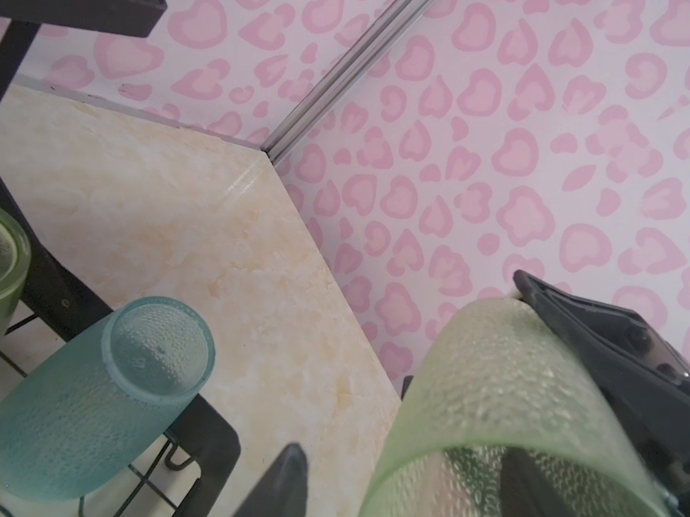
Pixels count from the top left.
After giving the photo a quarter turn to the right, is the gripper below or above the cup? below
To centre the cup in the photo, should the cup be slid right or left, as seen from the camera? right
